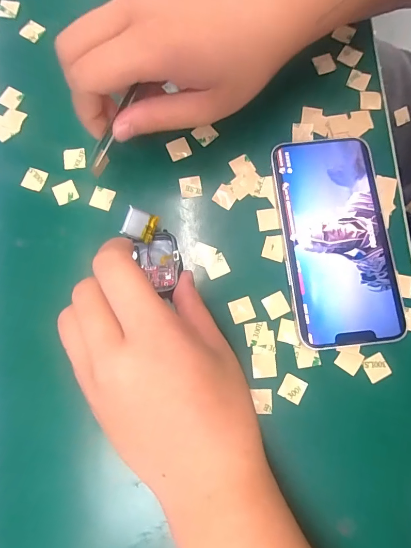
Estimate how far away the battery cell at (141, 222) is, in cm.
22.7
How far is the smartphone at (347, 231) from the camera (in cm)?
24.0
